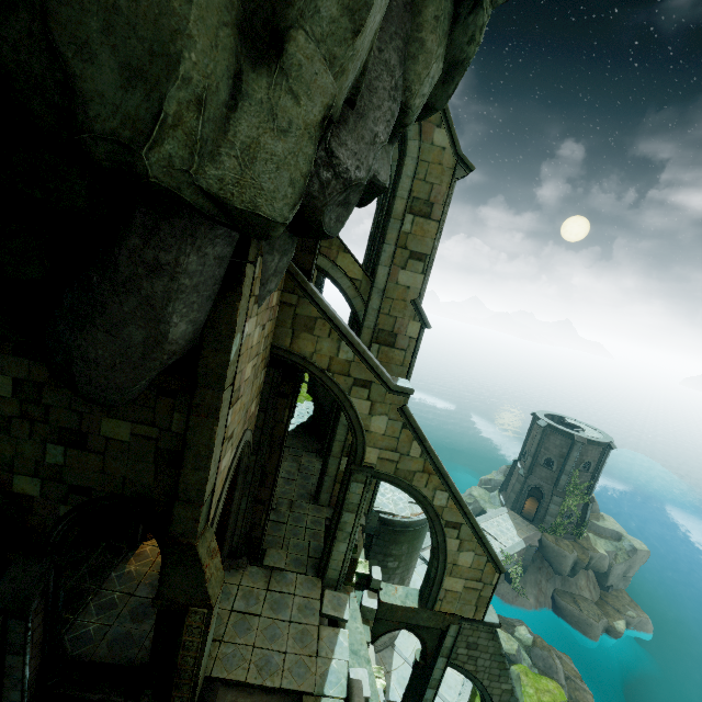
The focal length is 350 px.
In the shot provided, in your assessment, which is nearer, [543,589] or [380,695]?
[380,695]

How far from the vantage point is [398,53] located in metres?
6.47

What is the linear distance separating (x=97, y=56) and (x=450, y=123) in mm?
12632

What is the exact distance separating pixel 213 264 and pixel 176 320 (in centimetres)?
109

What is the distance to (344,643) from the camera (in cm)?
1044

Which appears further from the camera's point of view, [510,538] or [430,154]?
[510,538]

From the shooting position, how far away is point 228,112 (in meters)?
4.28

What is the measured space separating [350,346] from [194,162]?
6948 millimetres

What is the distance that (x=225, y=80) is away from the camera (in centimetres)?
410

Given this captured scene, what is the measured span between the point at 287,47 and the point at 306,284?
6.02 meters

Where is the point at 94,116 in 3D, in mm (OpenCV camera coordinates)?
(-2825, -2583, 3871)

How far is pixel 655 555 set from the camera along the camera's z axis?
56250 millimetres

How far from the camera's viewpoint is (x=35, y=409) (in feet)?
21.9

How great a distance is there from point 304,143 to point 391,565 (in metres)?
18.8

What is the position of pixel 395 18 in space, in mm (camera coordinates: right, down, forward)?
(792, -5939, 6262)

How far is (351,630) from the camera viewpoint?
11141mm

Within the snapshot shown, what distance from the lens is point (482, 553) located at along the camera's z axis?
12.2 metres

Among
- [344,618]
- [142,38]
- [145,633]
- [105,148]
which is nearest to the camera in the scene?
[142,38]

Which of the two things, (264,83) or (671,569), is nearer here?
(264,83)

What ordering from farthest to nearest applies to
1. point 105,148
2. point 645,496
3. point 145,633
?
point 645,496, point 145,633, point 105,148

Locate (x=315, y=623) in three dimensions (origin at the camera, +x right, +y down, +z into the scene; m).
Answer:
(-1.09, 8.34, 10.74)

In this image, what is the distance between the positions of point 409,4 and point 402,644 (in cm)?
2596

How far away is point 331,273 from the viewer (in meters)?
14.3
